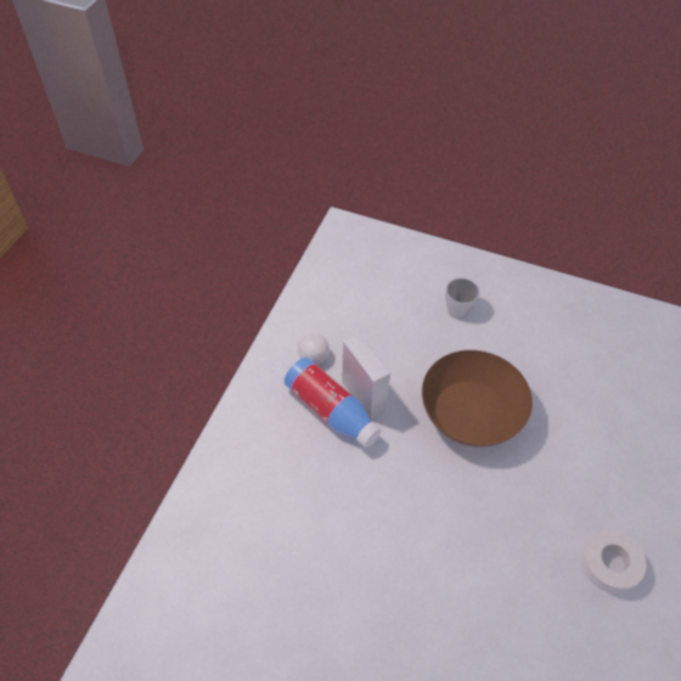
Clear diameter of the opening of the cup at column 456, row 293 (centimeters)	4.3 cm
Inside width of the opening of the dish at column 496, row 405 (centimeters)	13.6 cm
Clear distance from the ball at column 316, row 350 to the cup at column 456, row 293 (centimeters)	17.7 cm
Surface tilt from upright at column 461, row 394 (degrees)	90 deg
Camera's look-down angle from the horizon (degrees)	54 deg
